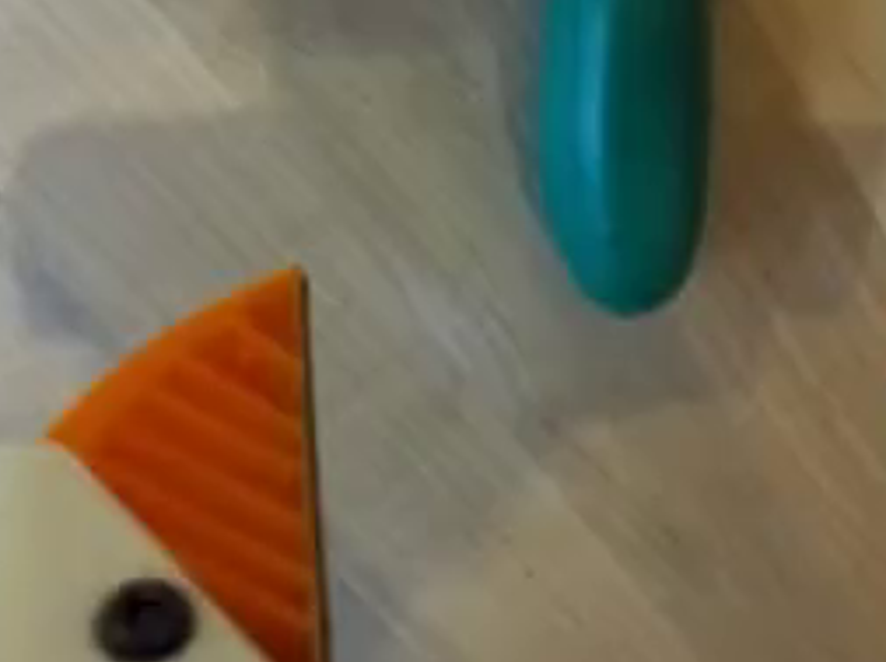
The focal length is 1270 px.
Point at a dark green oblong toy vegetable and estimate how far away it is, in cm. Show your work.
Position in the image: (628, 68)
Edge pixels: (537, 66), (709, 66)
Size in pixels = 709 - 537 = 172 px
Physical size: about 3.1 cm
Distance = focal length * physical size / size in pixels = 1270 * 3.1 / 172 = 22.9 cm
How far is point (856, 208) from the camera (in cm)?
27.8
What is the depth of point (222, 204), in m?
0.261
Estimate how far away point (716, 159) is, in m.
0.271
